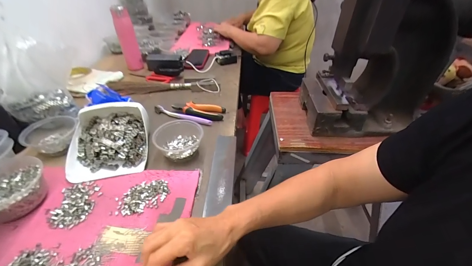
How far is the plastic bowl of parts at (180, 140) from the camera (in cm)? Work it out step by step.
Edge pixels: (151, 138), (202, 138)
Real size across the line of sight ≈ 11.5 cm
Apparent size = 202 − 151 = 51 px
Focal length ≈ 220 px
Distance = focal length × real size / apparent size = 220 × 11.5 / 51 = 49.6 cm
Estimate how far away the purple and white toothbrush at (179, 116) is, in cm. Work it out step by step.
Edge pixels: (154, 108), (212, 123)
Real size across the line of sight ≈ 16.6 cm
Apparent size = √((212 − 154)² + (123 − 108)²) = 60 px
Distance = focal length × real size / apparent size = 220 × 16.6 / 60 = 60.9 cm
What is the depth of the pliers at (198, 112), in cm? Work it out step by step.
Edge pixels: (171, 105), (223, 117)
Real size across the line of sight ≈ 15.0 cm
Apparent size = √((223 − 171)² + (117 − 105)²) = 53 px
Distance = focal length × real size / apparent size = 220 × 15.0 / 53 = 62.3 cm
